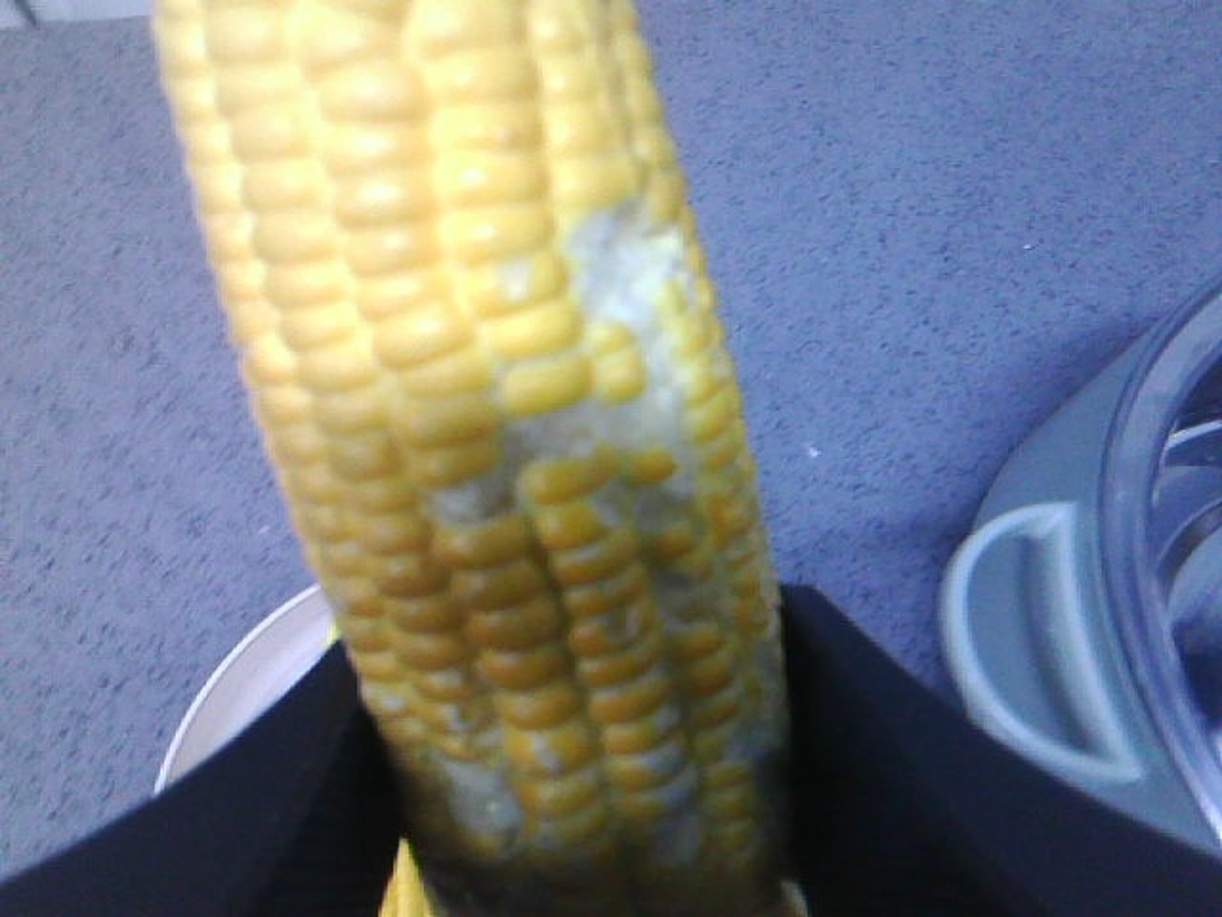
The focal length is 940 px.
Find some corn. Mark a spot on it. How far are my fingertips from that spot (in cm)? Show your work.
Where the fingertips would meet: at (585, 657), depth ≈ 12.0 cm
Corn: at (455, 256), depth ≈ 7.2 cm
Ahead = object depth - fingertip depth = 7.2 - 12.0 = -4.8 cm
Right of the fingertips ≈ -1.0 cm
Down from the fingertips ≈ -4.3 cm
Distance = sqrt(ahead^2 + right^2 + down^2) = sqrt((-4.8)^2 + (-1.0)^2 + (-4.3)^2) = 6.5 cm
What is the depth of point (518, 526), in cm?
7.8
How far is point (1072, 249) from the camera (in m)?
0.427
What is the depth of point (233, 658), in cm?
35.2
